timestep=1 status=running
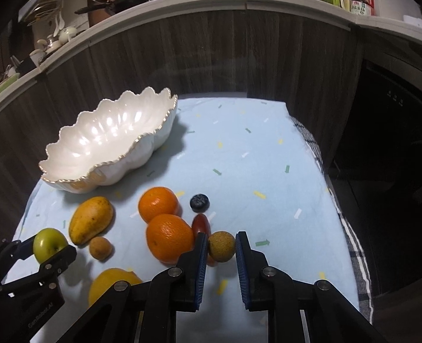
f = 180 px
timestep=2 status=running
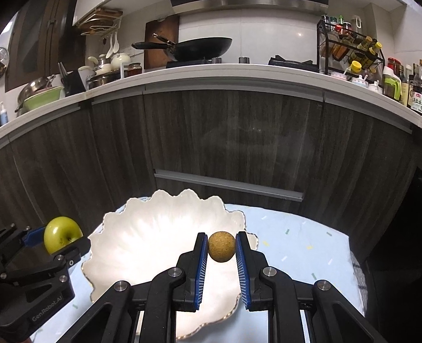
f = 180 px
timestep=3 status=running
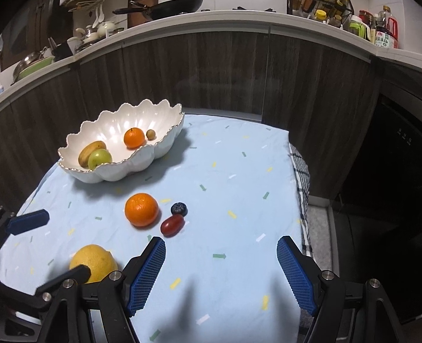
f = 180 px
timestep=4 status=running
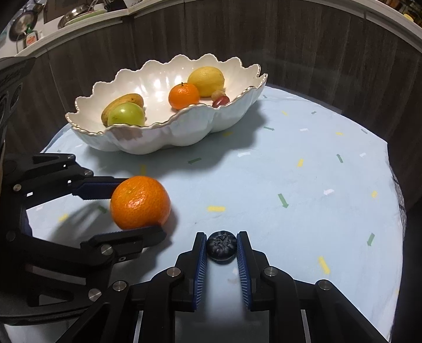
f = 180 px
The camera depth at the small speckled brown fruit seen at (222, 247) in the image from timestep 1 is 11 centimeters.
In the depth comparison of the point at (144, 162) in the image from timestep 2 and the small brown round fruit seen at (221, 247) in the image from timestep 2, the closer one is the small brown round fruit seen at (221, 247) in the image from timestep 2.
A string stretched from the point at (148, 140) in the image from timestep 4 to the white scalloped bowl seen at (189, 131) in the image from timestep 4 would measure 4 centimeters.
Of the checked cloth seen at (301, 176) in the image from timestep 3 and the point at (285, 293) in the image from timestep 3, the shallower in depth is the point at (285, 293) in the image from timestep 3.
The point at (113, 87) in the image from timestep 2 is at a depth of 59 centimeters.
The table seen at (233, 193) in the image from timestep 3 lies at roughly 26 centimeters from the camera.
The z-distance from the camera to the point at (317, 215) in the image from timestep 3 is 78 centimeters.
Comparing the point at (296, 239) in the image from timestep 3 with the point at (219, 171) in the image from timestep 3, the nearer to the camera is the point at (296, 239) in the image from timestep 3.
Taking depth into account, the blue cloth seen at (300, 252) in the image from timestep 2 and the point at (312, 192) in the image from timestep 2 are 31 centimeters apart.
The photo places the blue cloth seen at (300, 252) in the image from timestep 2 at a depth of 29 centimeters.
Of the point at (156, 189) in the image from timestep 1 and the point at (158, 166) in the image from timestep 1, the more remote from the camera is the point at (158, 166) in the image from timestep 1.
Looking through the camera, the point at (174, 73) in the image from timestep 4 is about 32 centimeters away.
